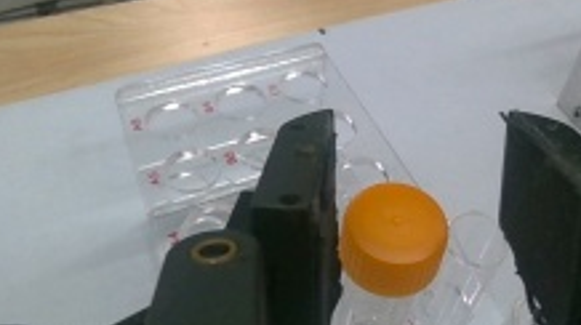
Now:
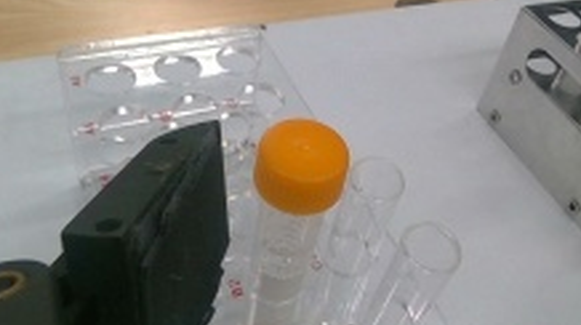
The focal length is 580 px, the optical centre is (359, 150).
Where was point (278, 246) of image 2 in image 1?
[368, 322]
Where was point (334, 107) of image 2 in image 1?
[403, 115]
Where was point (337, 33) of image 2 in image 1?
[399, 31]
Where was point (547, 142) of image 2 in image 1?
out of view
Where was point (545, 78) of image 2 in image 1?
out of view
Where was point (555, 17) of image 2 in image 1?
out of view
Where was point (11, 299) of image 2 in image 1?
on the gripper
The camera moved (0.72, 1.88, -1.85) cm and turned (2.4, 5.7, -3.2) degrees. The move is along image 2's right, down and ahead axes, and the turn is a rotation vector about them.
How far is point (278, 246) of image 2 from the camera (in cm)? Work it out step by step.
Same point in image 1: (368, 322)
Lens distortion: small
With the camera's turn undone = (368, 322) rotated by (-2.4, -5.7, 3.2) degrees = (299, 348)
Parallax in y = 348 − 246 = 102 px
Pixels from centre = 348 − 150 = 198 px
Depth = (focal length × move down − pixels from centre × move ahead) ÷ parallax = (580 × 1.88 − 198 × (-1.85)) ÷ 102 = (1090.4 − (-366.3)) ÷ 102 = 1456.7 ÷ 102 = 14.3 cm
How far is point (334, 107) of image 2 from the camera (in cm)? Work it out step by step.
Same point in image 1: (403, 115)
Lens distortion: small
With the camera's turn undone = (403, 115) rotated by (-2.4, -5.7, 3.2) degrees = (346, 140)
Parallax in y = 140 − 107 = 33 px
Pixels from centre = 140 − 150 = -10 px
Depth = (focal length × move down − pixels from centre × move ahead) ÷ parallax = (580 × 1.88 − (-10) × (-1.85)) ÷ 33 = (1090.4 − 18.5) ÷ 33 = 1071.9 ÷ 33 = 32.5 cm
